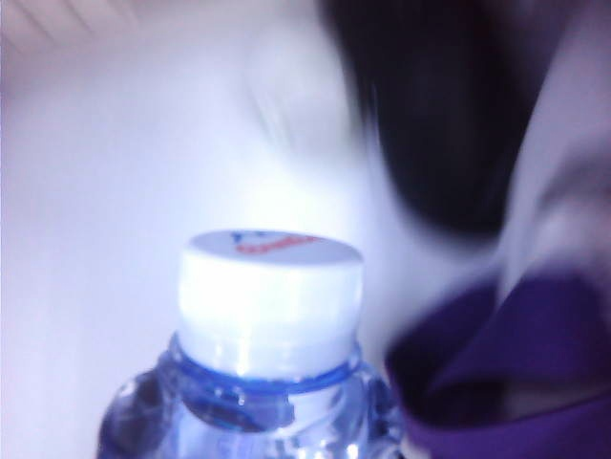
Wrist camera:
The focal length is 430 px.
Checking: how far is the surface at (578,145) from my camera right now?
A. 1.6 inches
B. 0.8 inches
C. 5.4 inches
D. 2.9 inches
C

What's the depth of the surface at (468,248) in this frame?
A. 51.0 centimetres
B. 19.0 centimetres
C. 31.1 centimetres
B

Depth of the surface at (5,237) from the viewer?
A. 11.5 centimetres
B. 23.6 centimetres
B

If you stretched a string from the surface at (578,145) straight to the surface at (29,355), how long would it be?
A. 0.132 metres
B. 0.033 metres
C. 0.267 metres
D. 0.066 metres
C

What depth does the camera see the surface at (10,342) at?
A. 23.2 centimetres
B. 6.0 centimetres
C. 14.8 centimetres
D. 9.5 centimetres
A

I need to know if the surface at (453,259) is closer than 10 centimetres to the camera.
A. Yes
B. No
B

